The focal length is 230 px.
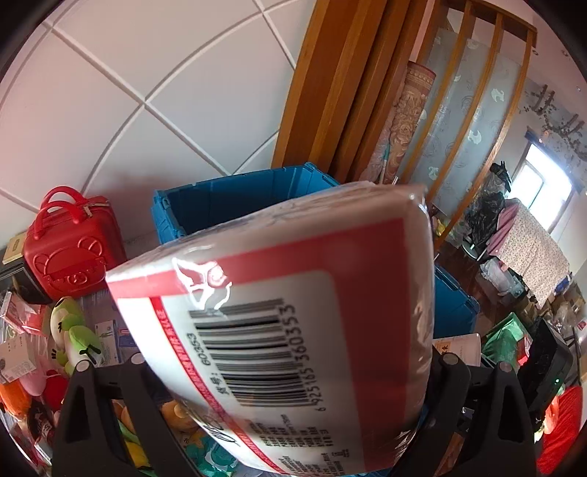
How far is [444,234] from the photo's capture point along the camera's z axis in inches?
46.32

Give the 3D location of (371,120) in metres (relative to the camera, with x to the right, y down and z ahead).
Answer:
(0.328, -0.536, 0.797)

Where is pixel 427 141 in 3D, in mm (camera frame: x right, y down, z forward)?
(833, -663, 1098)

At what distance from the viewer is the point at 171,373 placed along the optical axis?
0.06 meters

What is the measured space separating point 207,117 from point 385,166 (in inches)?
36.23

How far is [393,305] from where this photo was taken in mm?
45

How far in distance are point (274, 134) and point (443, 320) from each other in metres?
0.78

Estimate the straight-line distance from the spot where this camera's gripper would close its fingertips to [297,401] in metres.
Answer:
0.08

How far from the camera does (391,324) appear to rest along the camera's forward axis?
0.05 metres

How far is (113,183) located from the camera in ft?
1.56

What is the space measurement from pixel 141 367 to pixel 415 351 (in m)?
0.09

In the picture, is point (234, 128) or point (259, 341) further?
point (234, 128)

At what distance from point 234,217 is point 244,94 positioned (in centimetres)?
39.9

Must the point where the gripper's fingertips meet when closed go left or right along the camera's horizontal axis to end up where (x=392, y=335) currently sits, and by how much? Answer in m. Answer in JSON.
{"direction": "right", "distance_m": 0.023}

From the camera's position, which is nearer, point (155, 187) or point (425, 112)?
point (155, 187)

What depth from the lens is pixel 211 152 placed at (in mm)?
642

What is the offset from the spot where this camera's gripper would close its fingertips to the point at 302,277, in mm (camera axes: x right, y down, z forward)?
(2, -29, -86)

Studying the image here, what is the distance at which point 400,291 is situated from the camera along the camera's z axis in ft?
0.14

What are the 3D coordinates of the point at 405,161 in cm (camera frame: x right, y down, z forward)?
(71.3, -54.9, 122.0)

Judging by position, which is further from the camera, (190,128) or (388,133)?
(388,133)

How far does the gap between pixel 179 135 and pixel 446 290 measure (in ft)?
2.56

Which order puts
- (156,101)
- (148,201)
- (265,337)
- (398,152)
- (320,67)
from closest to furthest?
(265,337) → (156,101) → (320,67) → (148,201) → (398,152)

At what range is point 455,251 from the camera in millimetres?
2759

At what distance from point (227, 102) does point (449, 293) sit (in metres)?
0.76

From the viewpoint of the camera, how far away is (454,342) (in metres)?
0.15

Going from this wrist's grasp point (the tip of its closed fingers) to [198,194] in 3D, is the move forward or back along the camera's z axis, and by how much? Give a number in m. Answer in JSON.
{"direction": "forward", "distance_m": 0.296}

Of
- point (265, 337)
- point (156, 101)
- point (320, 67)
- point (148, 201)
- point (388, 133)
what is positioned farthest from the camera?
point (388, 133)
